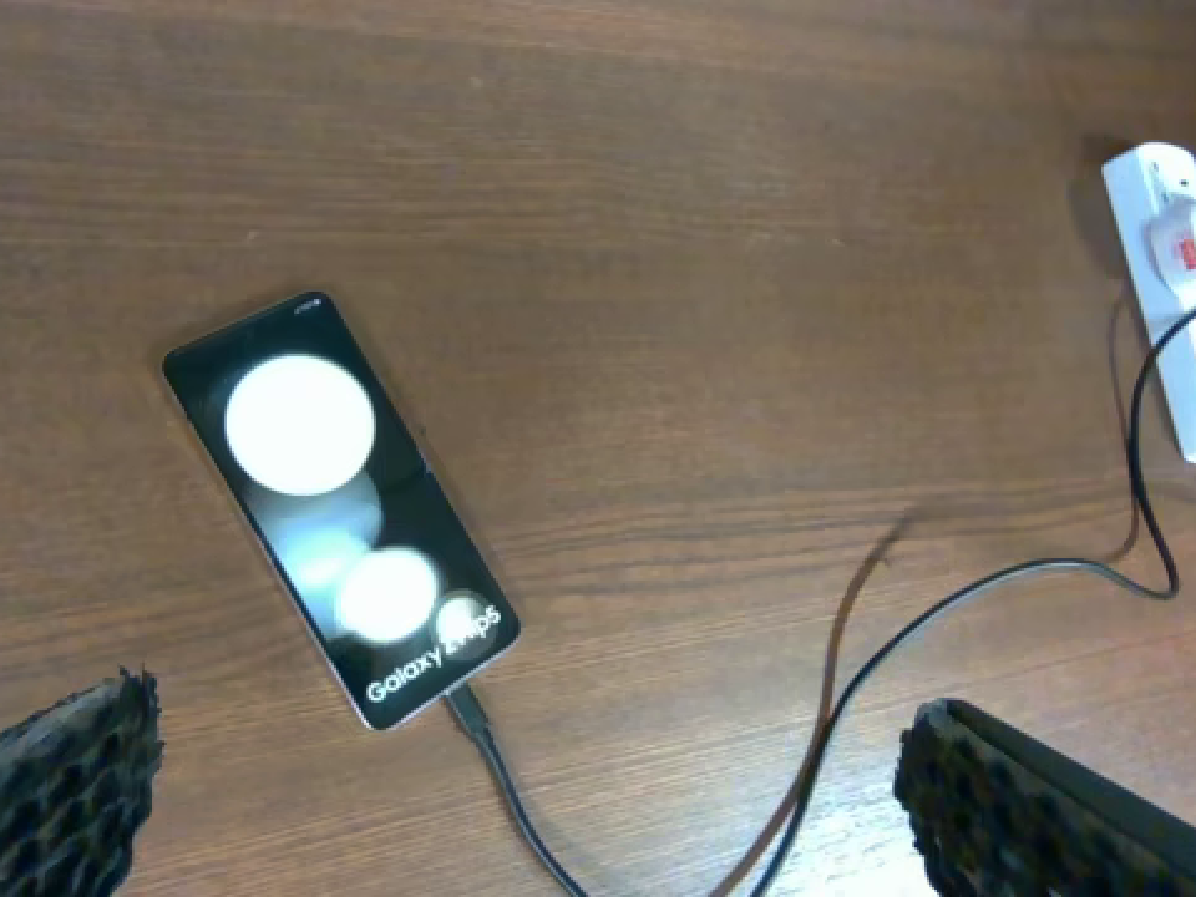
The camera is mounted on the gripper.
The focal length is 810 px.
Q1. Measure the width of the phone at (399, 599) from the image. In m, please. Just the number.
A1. 0.069

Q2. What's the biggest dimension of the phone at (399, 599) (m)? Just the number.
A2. 0.164

